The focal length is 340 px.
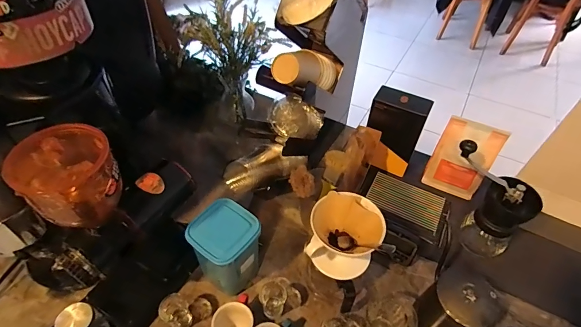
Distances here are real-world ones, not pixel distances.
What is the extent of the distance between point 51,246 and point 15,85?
267 millimetres

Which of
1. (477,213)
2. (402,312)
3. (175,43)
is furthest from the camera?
(175,43)

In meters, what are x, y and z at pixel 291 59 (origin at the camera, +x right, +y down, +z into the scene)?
(0.001, -0.173, 0.575)

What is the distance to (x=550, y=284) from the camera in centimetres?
78.3

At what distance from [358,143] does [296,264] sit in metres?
0.29

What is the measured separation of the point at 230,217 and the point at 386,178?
37.3 centimetres

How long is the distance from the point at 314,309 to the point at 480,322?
0.26 m

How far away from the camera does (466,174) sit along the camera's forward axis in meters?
0.76

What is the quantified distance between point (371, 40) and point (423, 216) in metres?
2.31

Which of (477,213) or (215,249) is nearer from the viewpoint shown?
(215,249)

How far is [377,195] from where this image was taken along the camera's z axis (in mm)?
757

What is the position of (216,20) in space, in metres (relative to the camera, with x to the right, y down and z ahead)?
(-0.176, -0.338, 0.817)

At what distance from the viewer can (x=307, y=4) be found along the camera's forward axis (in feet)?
1.80

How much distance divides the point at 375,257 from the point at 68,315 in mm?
537

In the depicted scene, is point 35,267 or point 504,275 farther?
point 504,275

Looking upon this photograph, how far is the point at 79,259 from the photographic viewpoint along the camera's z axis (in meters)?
0.47

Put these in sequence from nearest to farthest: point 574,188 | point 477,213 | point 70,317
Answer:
point 70,317, point 477,213, point 574,188

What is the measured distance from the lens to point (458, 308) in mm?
495

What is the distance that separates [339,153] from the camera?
64.7 centimetres

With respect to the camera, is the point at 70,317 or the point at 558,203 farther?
the point at 558,203

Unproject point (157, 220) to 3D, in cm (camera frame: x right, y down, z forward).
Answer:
(-20.8, 8.9, 53.9)

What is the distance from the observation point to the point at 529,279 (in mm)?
818

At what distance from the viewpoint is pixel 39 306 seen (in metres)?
0.60
